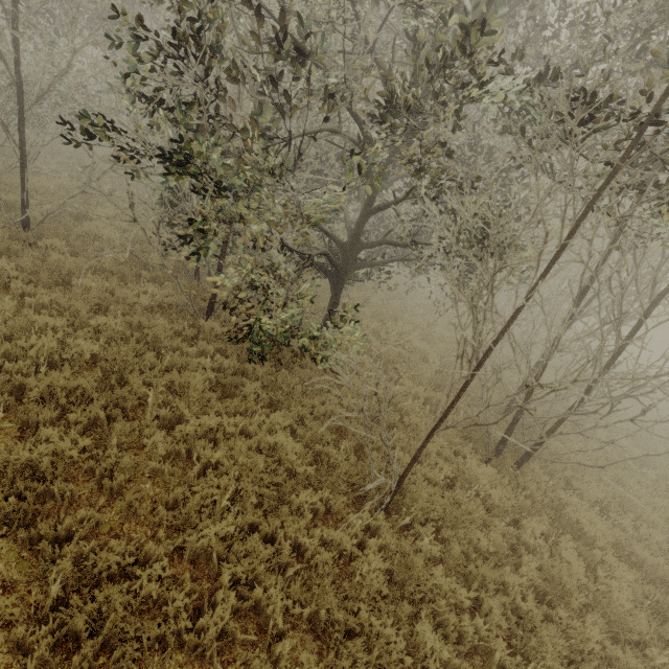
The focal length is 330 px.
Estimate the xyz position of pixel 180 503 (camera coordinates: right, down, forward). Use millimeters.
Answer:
(-1961, 2147, 4254)

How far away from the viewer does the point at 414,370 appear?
9797mm

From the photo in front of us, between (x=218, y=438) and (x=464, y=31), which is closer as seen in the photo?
(x=464, y=31)

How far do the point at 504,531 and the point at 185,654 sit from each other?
5.37 metres

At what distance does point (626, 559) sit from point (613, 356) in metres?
4.21

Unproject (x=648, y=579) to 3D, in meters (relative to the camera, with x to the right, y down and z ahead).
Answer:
(5.77, 4.50, 6.14)

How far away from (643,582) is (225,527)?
7705mm

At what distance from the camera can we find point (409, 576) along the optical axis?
4457 millimetres

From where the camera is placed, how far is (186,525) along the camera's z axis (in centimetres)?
418

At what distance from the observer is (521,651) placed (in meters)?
4.11

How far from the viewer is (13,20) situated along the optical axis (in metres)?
6.55

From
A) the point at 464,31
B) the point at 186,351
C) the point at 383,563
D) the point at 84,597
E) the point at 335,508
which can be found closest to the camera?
the point at 84,597

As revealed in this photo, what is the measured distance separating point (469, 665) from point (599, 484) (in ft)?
22.4

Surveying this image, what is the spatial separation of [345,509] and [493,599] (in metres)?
2.29

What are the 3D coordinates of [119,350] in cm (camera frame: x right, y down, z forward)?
(-380, 29, 591)

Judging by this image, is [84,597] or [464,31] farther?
[464,31]

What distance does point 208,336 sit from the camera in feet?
25.5

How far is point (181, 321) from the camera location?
7.88 meters

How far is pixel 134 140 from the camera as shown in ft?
16.4

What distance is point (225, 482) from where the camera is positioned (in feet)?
15.0

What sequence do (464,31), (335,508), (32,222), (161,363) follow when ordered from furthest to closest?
(32,222)
(161,363)
(335,508)
(464,31)

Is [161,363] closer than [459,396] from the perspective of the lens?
No

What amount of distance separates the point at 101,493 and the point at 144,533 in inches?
30.7
